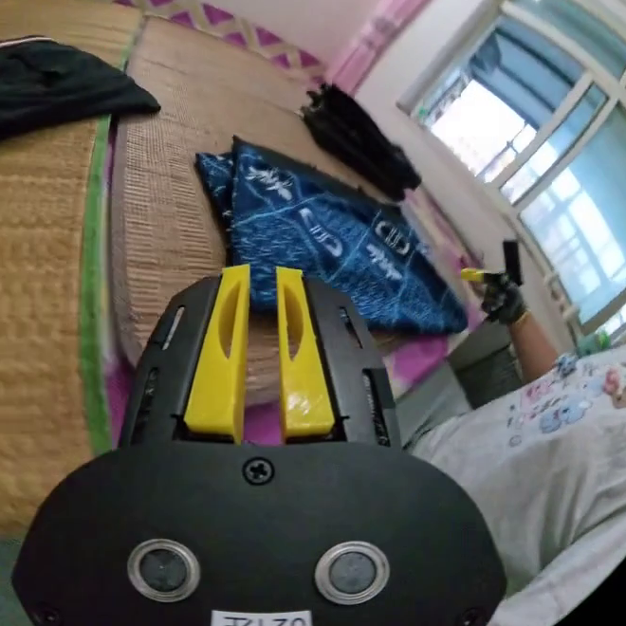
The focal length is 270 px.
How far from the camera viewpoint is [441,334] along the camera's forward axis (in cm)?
66.7

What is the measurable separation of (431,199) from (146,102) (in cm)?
181.5

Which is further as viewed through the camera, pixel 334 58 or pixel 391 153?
pixel 334 58

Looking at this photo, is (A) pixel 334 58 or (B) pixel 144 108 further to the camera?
(A) pixel 334 58

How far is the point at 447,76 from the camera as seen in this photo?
152.1 cm

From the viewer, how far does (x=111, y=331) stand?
205mm

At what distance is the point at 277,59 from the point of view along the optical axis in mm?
1653

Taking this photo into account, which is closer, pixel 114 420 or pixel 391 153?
pixel 114 420

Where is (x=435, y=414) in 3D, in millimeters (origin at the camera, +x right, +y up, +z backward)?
(385, -318, -773)

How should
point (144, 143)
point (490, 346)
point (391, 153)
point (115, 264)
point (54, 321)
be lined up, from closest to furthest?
point (54, 321) < point (115, 264) < point (144, 143) < point (391, 153) < point (490, 346)

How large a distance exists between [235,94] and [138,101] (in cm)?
50.3

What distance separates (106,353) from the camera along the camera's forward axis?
0.195 m

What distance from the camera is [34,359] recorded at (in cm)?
13.8

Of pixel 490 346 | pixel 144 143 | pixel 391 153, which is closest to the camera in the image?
pixel 144 143

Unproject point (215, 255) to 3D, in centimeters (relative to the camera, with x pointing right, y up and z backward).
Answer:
(-12.6, 7.3, -32.6)

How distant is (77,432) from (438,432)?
2.525 ft

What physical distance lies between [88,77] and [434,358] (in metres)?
0.911

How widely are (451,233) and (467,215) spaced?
302 mm

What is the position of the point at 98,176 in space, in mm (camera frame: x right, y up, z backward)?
(-273, 168, -237)

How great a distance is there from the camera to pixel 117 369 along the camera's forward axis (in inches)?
7.74

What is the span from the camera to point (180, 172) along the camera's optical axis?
0.350 m

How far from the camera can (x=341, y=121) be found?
77.0cm

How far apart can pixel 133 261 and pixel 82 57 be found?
18.12 inches
